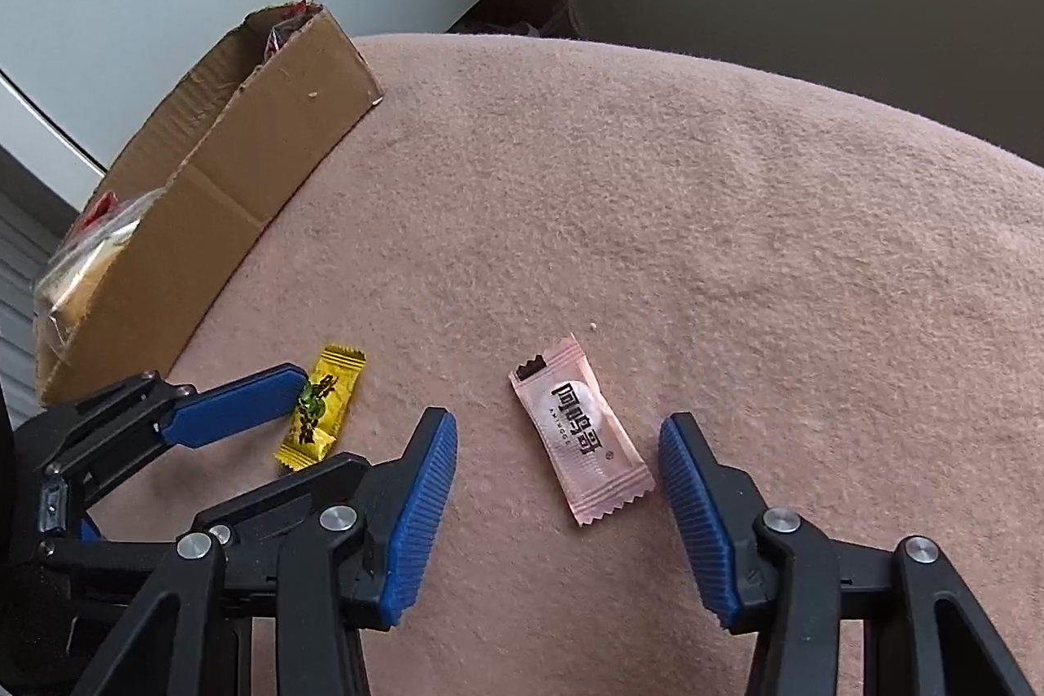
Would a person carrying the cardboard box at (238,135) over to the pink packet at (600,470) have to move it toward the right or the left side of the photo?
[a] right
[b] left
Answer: a
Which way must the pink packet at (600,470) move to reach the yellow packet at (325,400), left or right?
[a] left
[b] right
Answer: a
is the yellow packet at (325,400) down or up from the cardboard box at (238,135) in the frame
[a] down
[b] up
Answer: a
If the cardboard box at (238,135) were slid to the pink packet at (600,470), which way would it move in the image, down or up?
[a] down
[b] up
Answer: a
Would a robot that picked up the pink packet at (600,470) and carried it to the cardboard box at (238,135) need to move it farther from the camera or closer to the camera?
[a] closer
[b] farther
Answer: b
